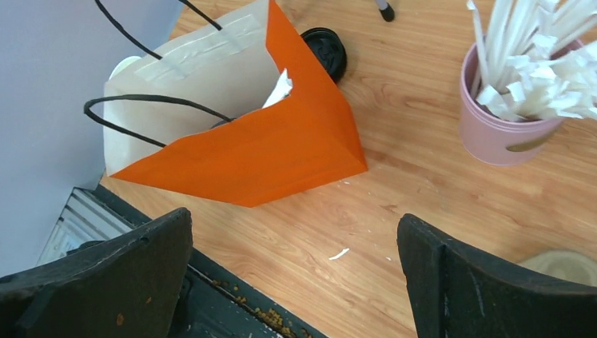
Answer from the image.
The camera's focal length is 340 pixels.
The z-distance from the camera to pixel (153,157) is 327 millimeters.
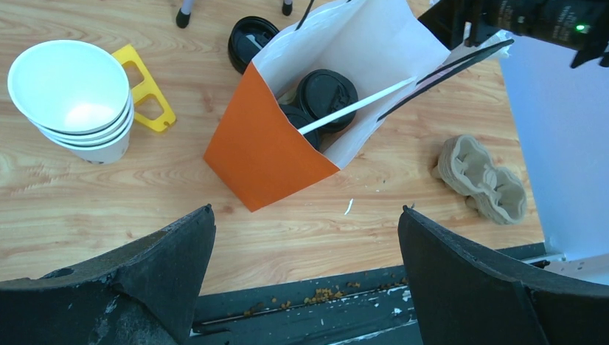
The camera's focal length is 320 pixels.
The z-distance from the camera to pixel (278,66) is 336 millimeters.
